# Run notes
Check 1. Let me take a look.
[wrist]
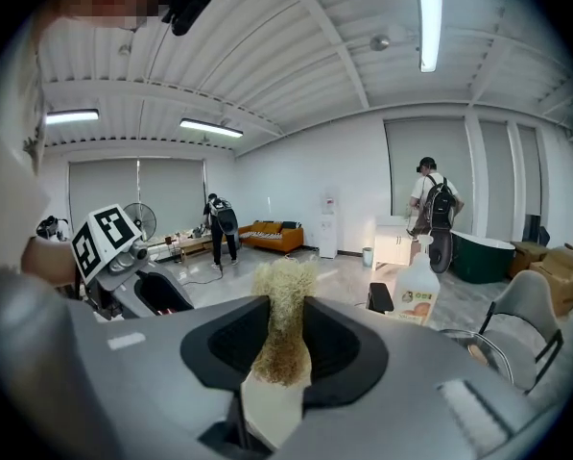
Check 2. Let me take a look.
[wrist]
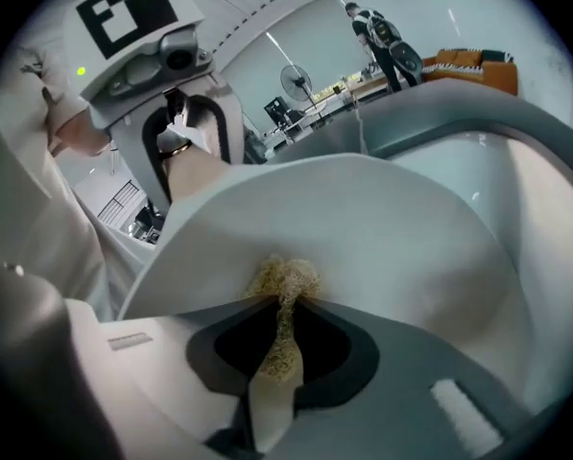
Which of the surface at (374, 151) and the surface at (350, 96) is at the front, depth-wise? The surface at (374, 151)
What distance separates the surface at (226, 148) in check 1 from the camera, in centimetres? 361 cm
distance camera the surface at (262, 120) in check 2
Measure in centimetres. 305 cm
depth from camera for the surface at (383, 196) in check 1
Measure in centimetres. 212 cm
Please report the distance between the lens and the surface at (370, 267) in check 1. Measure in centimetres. 215 cm
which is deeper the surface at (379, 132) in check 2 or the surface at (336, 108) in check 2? The surface at (336, 108) in check 2
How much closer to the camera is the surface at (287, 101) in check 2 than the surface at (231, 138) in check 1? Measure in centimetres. 46 cm
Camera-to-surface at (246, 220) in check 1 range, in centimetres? 420 cm
